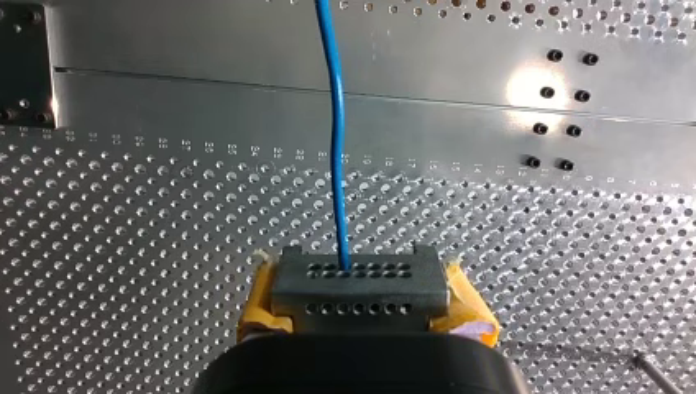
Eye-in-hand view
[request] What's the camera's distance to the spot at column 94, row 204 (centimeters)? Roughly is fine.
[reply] 45
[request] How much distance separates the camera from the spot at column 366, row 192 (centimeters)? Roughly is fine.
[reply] 45
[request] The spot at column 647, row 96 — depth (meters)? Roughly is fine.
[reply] 0.42
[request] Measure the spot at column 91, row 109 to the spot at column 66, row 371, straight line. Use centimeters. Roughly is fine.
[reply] 27
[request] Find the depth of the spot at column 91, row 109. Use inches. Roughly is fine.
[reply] 17
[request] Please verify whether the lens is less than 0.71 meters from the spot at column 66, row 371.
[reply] Yes.
